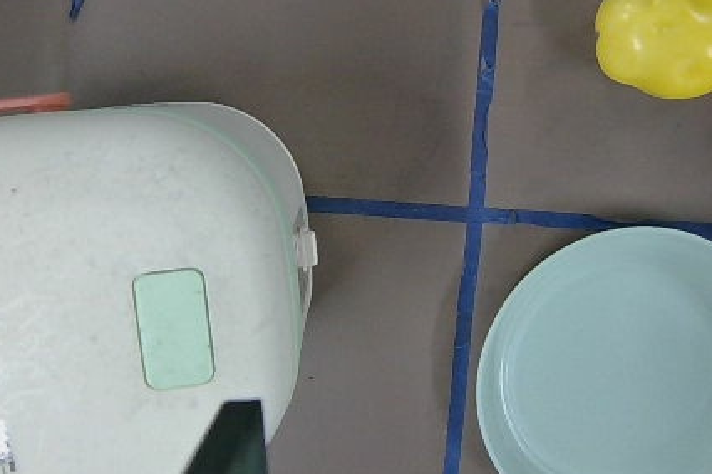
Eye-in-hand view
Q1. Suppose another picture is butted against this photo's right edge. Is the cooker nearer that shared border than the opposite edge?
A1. No

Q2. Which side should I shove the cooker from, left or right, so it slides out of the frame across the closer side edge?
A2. Right

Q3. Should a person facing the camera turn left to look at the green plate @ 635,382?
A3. Yes

